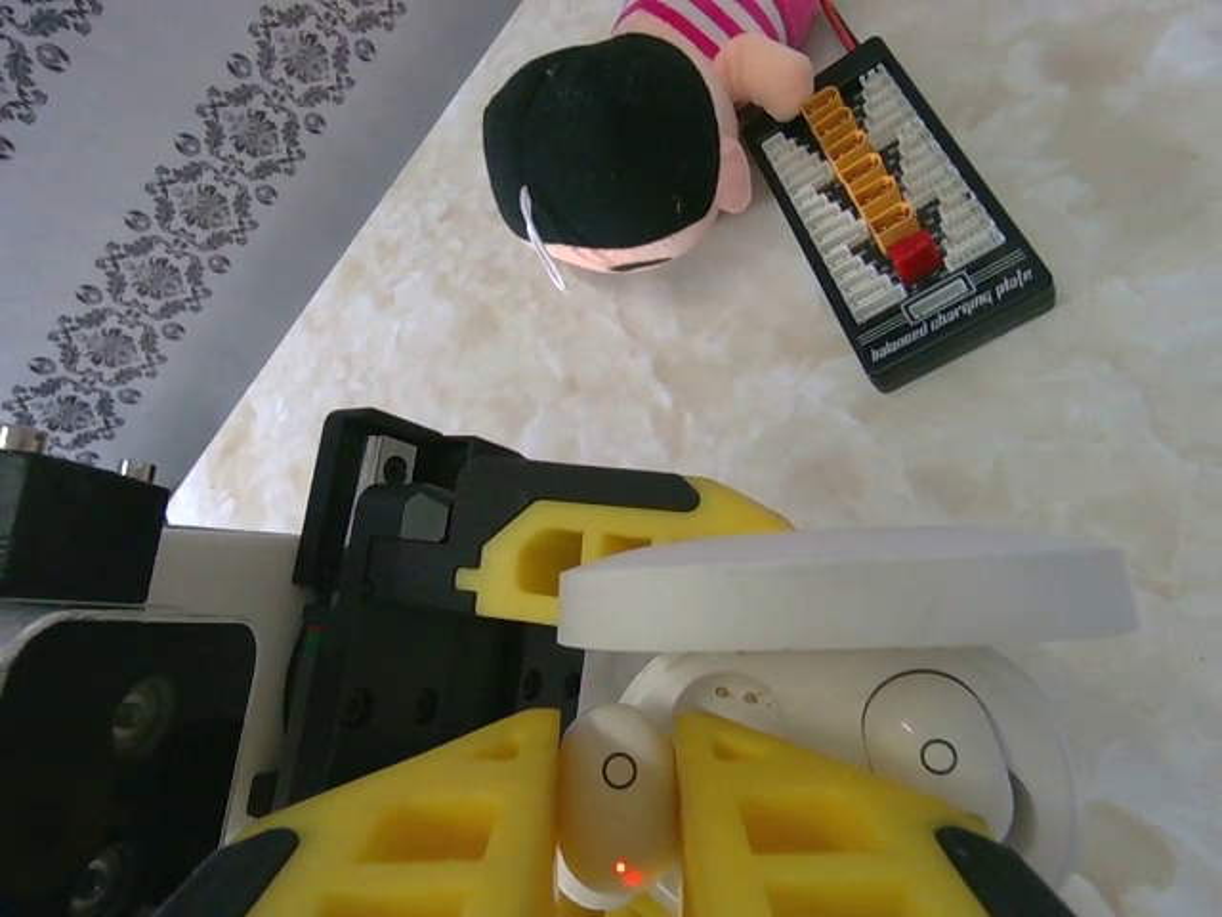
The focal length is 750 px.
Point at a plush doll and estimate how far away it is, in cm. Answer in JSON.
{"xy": [613, 148], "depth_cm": 28.5}
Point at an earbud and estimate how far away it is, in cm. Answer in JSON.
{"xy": [617, 831], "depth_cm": 8.1}
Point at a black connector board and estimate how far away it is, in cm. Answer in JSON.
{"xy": [927, 272], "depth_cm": 27.6}
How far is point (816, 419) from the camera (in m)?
0.30
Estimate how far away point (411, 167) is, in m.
0.51
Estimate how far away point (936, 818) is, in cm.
6.5
